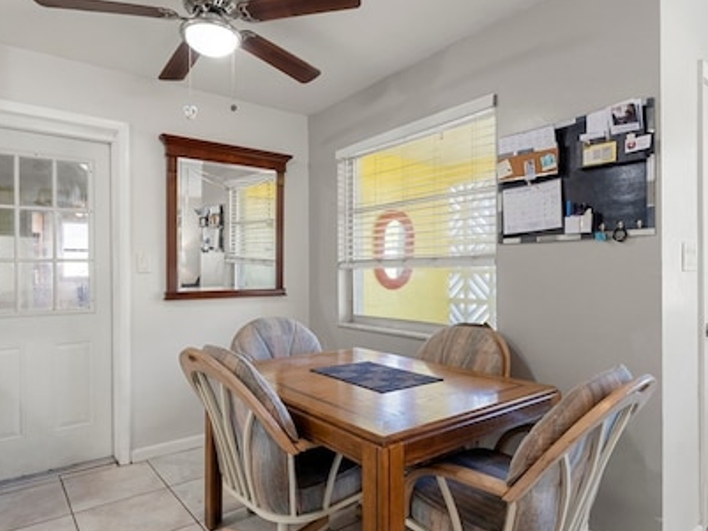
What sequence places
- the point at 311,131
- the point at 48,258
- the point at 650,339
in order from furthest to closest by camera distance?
the point at 311,131
the point at 48,258
the point at 650,339

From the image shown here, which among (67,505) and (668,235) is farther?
(67,505)

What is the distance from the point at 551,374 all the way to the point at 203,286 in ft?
7.41

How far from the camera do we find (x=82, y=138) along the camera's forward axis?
9.28 ft

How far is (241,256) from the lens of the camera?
342 cm

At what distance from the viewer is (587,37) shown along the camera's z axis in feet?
6.63

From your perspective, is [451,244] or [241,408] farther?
[451,244]

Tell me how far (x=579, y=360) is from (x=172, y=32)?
8.43 ft

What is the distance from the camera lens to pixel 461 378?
1.98 m

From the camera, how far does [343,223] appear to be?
343cm

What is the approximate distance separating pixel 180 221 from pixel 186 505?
174 centimetres

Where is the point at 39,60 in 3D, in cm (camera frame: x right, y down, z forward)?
(-178, -116, 264)

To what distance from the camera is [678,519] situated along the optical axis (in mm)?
1886

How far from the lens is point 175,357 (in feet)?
10.2

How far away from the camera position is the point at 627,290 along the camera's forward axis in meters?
1.87

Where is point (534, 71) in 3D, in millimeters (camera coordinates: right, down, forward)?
(827, -893, 2205)

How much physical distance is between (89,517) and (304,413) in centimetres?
148

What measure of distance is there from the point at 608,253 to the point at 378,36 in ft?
5.17

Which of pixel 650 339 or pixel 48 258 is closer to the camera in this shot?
pixel 650 339

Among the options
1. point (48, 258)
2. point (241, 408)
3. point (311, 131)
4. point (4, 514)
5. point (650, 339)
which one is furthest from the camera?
point (311, 131)

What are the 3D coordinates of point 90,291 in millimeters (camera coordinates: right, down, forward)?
(-1631, 167, 2853)

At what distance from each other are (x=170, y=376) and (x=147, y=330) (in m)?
0.35

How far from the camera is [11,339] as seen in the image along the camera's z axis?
8.56 feet
